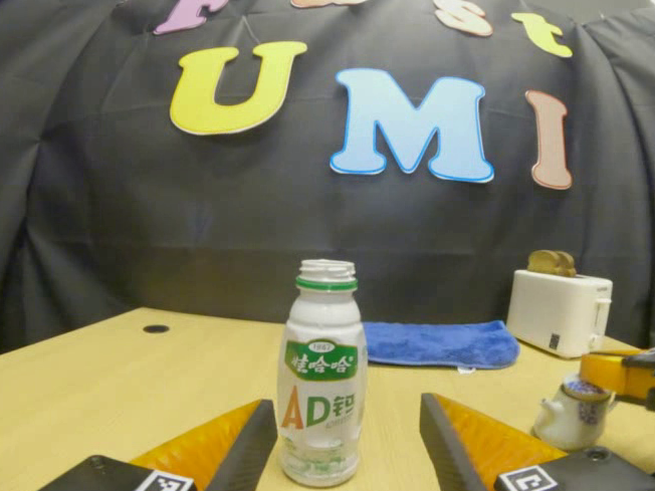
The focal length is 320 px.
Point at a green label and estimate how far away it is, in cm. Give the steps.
Location: (320, 360)
Opposite edges: (284, 360), (356, 360)
Apparent span = 356 − 284 = 72 px
Real span ≈ 4.8 cm
Depth = focal length × real span ÷ apparent span = 320 × 4.8 ÷ 72 = 21.3 cm
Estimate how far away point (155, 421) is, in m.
0.267
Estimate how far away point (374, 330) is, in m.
0.588
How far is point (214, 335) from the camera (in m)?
0.589
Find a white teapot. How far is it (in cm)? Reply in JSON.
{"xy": [575, 411], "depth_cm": 20.3}
